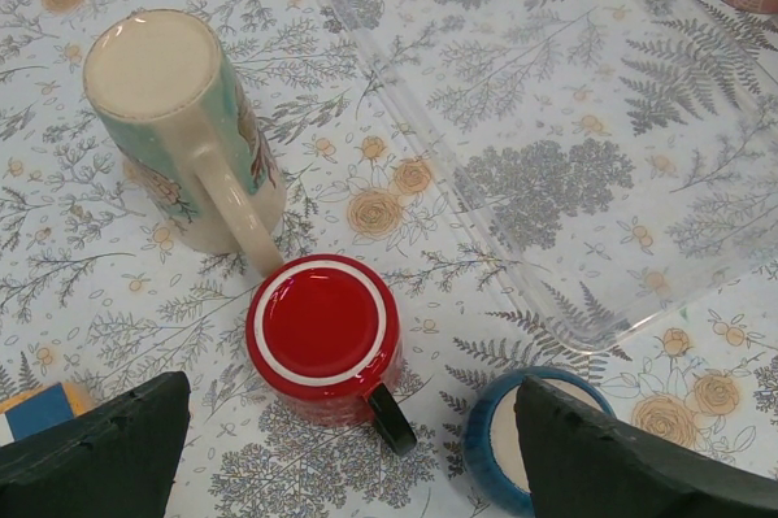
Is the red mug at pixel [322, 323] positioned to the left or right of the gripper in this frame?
Left.
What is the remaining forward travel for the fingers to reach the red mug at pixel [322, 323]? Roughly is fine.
10 cm.
